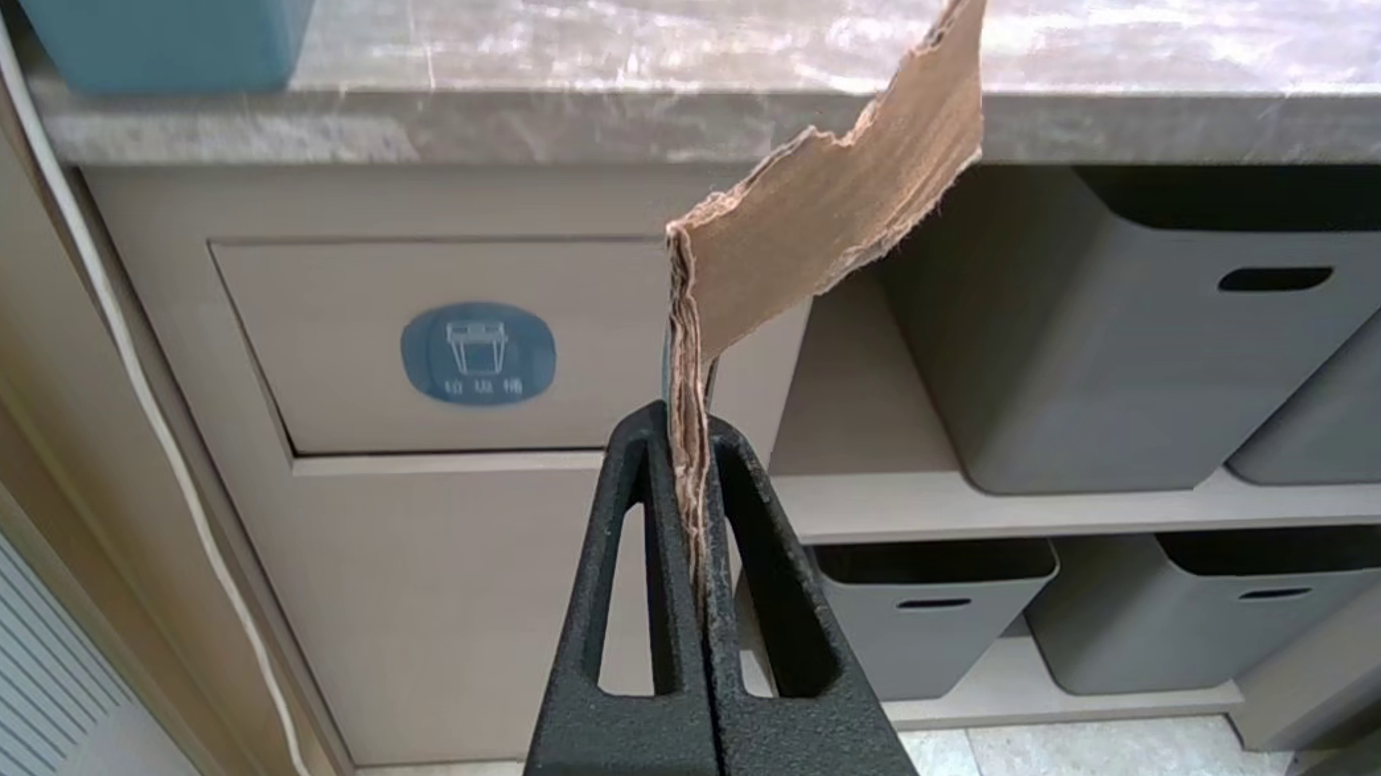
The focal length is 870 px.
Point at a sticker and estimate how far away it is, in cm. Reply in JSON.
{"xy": [475, 345], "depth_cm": 55.6}
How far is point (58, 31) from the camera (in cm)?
34.1
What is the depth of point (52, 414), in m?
0.499
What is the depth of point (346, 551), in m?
0.706
